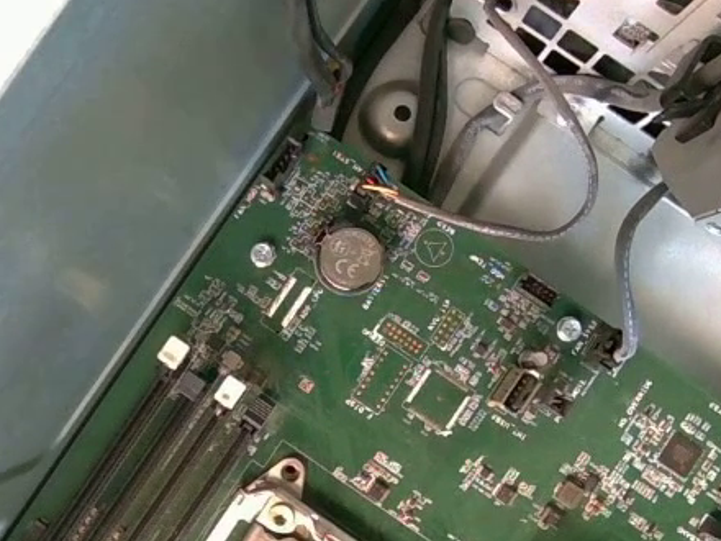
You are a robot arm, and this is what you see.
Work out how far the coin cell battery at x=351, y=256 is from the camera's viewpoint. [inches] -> 8.1 in
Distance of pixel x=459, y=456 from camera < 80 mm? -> no
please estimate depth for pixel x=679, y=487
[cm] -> 21.0 cm
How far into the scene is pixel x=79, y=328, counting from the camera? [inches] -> 6.0 in
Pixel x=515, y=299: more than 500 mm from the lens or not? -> no
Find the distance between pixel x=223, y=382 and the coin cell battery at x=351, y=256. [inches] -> 2.2 in
